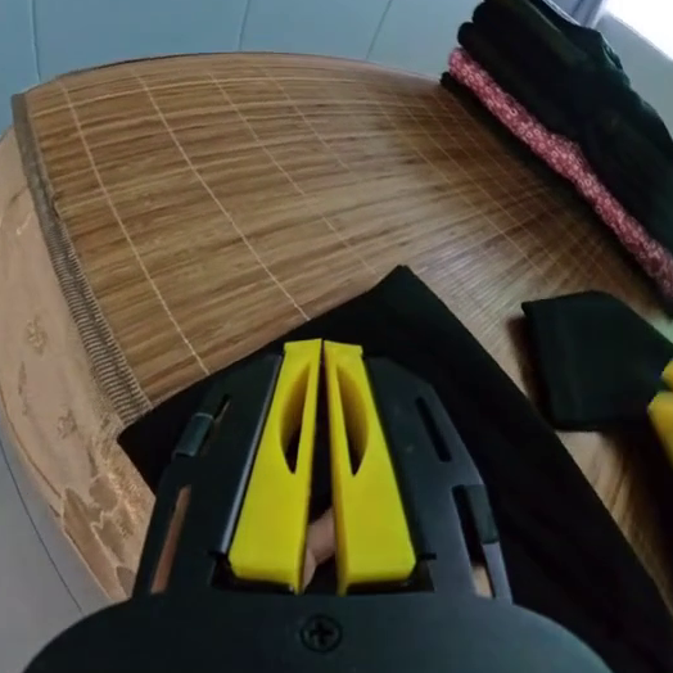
The distance from the camera to the surface at (207, 104) is 26.5 centimeters.
The z-distance from the camera to the surface at (132, 163) is 21.1 centimeters.
Of the surface at (211, 475) and the surface at (585, 275), the one in front from the camera's view is the surface at (211, 475).
In the real scene, the surface at (207, 104) and the surface at (393, 50) are separated by 132.5 centimeters, point to point.
